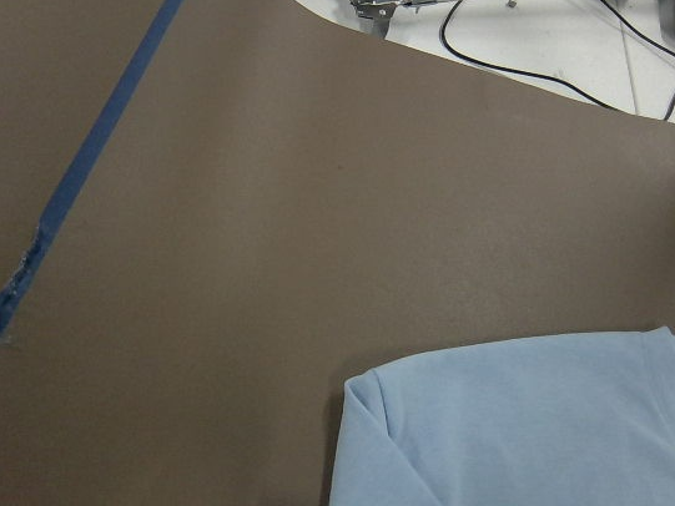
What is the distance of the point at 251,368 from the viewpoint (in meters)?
0.24

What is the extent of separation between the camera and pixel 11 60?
29.4 centimetres

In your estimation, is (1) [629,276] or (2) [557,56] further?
(2) [557,56]

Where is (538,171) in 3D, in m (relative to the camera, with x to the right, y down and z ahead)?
(0.119, -0.048, 0.347)

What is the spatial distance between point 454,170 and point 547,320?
3.82 inches

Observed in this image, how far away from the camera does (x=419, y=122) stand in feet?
1.13

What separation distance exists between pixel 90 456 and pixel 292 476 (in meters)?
0.07

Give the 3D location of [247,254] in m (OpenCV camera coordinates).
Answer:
(-0.042, 0.001, 0.269)

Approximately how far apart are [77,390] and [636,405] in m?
0.25

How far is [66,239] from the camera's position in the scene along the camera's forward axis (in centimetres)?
25.1

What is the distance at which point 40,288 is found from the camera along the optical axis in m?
0.24

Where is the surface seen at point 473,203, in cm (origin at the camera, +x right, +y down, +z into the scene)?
(7.5, -2.7, 32.1)

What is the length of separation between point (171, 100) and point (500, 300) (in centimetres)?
20.0

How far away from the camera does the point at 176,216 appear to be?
27.0 centimetres

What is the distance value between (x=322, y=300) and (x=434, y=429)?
7.4cm

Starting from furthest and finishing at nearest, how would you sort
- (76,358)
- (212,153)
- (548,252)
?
(548,252) > (212,153) > (76,358)

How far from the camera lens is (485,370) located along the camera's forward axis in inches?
10.56

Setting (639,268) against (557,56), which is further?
(557,56)

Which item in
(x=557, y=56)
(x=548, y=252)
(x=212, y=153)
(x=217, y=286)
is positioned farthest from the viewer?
(x=557, y=56)

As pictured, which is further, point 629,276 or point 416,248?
point 629,276

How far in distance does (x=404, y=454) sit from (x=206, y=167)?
0.16 m

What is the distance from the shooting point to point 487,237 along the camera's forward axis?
1.018 feet

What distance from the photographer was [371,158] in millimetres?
319
